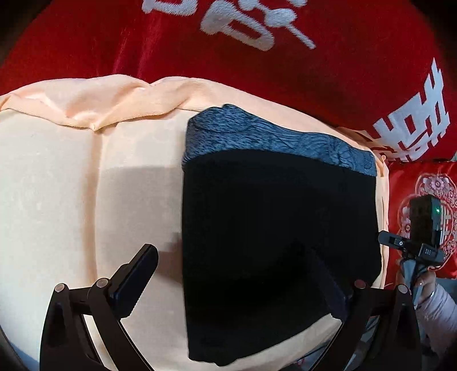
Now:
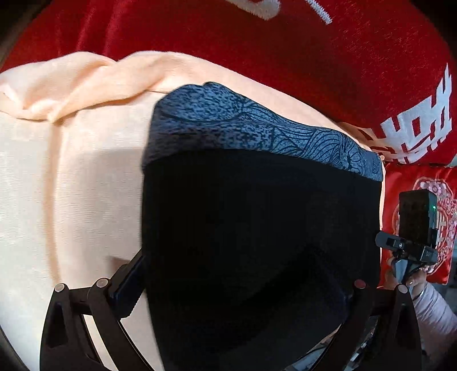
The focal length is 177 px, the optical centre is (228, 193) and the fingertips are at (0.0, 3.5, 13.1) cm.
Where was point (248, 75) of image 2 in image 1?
[254, 93]
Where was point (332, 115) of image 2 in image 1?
[330, 122]
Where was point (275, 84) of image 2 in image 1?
[276, 99]
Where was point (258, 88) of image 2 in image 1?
[263, 104]
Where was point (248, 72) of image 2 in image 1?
[254, 91]
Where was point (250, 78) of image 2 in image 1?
[256, 95]
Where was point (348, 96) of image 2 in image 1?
[339, 104]
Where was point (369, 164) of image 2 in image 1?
[359, 161]
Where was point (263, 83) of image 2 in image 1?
[267, 99]
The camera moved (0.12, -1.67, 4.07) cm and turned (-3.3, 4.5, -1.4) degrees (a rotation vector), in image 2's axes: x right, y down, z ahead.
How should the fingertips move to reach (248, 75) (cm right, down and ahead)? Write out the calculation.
Same point in image 1: (254, 93)
Lens distortion: too large to triangulate
Depth by eye: about 14.0 cm
Right of the camera: about 1.9 cm
Down from the camera: about -11.3 cm
Offset = (right, down, depth) - fingertips = (1.9, -11.3, 14.0) - (0.0, 3.5, 13.1) = (1.9, -14.8, 0.9) cm
Between the fingers? no
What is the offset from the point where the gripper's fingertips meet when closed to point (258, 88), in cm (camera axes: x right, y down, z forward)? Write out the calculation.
Same point in image 1: (263, 104)
Lens distortion: too large to triangulate
Depth by eye: about 14.3 cm
Right of the camera: about 2.9 cm
Down from the camera: about -9.9 cm
Offset = (right, down, depth) - fingertips = (2.9, -9.9, 14.3) - (0.0, 3.5, 13.1) = (2.9, -13.4, 1.2) cm
Between the fingers? no
